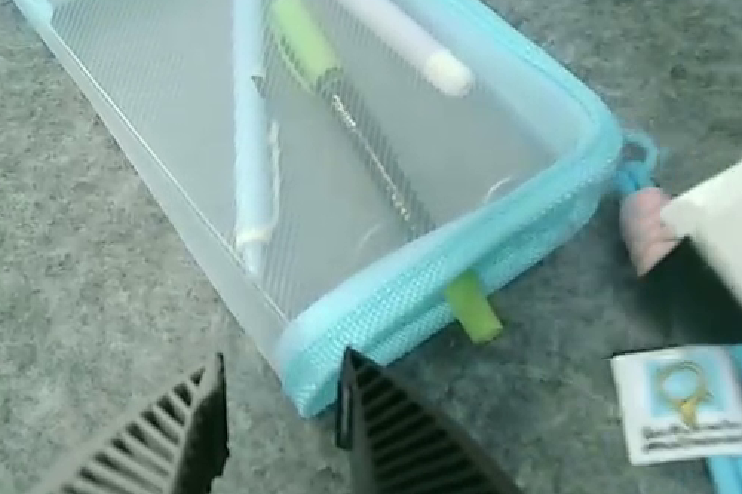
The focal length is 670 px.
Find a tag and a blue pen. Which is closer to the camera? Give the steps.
Tag: at (681, 398), depth ≈ 16.8 cm
Blue pen: at (255, 195), depth ≈ 19.5 cm
Compare the depths: 16.8 < 19.5
Closer to the camera: tag
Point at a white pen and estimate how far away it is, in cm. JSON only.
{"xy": [411, 42], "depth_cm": 20.9}
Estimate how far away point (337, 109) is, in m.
0.21
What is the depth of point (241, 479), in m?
0.17
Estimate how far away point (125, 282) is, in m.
0.19
